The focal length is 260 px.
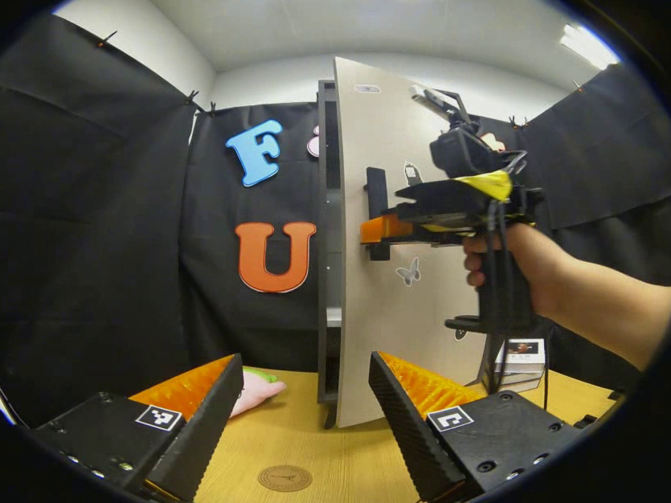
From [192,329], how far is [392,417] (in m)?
1.02

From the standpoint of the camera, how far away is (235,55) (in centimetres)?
134.4

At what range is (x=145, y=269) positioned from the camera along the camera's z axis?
71.9cm

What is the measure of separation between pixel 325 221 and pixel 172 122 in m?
0.91

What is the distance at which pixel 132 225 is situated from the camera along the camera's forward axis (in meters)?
0.68

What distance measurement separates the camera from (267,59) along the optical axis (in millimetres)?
1443

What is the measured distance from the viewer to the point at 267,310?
88.8cm

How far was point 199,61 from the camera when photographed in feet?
3.98

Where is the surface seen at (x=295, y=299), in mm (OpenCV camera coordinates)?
(-140, 194, 888)

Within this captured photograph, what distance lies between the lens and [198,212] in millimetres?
915

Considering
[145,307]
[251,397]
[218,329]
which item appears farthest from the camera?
[218,329]

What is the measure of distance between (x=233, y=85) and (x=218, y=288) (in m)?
1.70

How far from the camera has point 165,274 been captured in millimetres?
795

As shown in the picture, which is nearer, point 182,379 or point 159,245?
point 182,379

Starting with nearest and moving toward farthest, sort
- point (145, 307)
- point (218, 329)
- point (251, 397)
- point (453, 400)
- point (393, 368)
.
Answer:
point (453, 400) < point (393, 368) < point (251, 397) < point (145, 307) < point (218, 329)

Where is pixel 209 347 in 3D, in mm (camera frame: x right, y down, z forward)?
(-498, 447, 881)

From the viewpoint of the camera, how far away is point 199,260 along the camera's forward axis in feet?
2.93

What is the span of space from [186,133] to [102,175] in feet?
1.51

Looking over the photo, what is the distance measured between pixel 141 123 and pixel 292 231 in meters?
0.78

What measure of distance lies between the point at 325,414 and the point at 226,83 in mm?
2311

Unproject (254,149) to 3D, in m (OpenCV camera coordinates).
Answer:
(-0.343, -0.496, 0.985)

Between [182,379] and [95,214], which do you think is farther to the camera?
[95,214]
